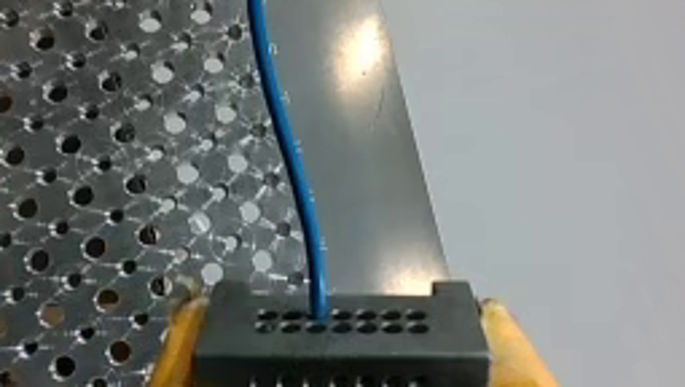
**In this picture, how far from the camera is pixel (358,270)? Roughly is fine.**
12 inches

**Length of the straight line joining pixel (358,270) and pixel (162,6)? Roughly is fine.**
5 inches

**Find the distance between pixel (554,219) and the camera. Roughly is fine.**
14 inches

